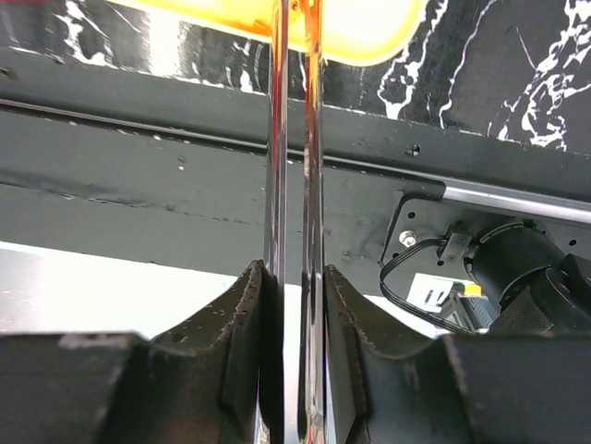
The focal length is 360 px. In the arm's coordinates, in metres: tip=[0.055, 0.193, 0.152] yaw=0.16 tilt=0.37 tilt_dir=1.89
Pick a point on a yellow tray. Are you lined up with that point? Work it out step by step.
Yellow tray: pixel (366, 31)
Going straight down, the gripper lands at: (294, 273)
Offset right in the image ≈ 0.037 m
Offset up in the image ≈ 0.086 m
Image right, in the arm's axes = (cos(yaw), sin(yaw)) = (cos(0.16), sin(0.16)) = (0.987, 0.159)
Image up, in the arm's axes = (-sin(yaw), cos(yaw)) = (-0.159, 0.987)
Move = offset right × image right + offset up × image up = 0.037 × (0.987, 0.159) + 0.086 × (-0.159, 0.987) = (0.023, 0.091) m
Target = tip + move = (0.055, 0.193) + (0.023, 0.091) = (0.078, 0.284) m
Distance to move = √(0.023² + 0.091²) = 0.094 m
Lined up (within 0.02 m)? 0.094 ≥ 0.02, so no
